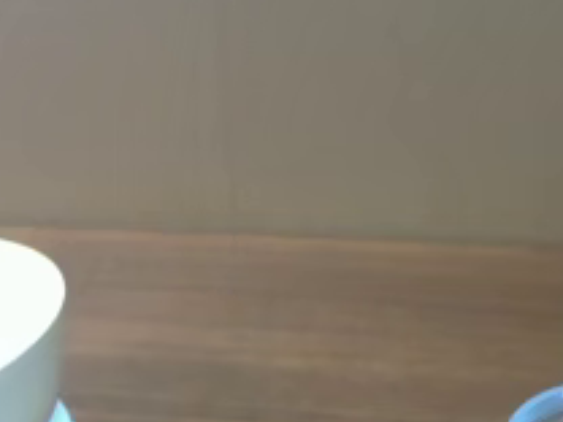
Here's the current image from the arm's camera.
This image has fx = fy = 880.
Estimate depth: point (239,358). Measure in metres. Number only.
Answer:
0.498
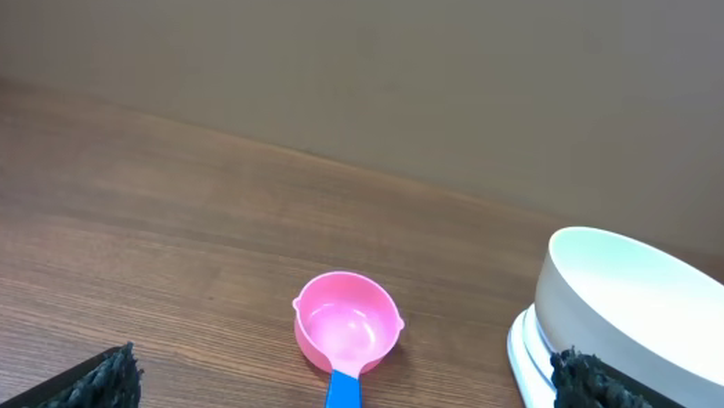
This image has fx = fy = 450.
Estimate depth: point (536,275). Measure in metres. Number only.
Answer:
0.496
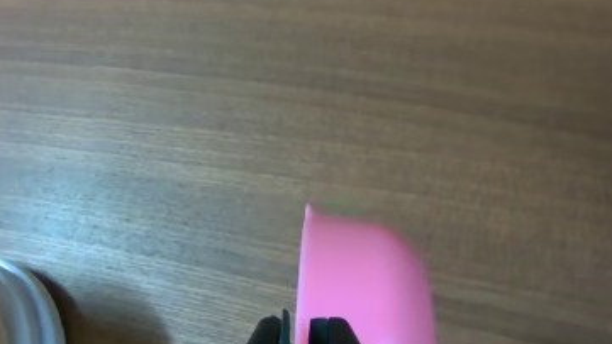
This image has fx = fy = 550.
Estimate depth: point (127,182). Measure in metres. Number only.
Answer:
0.378
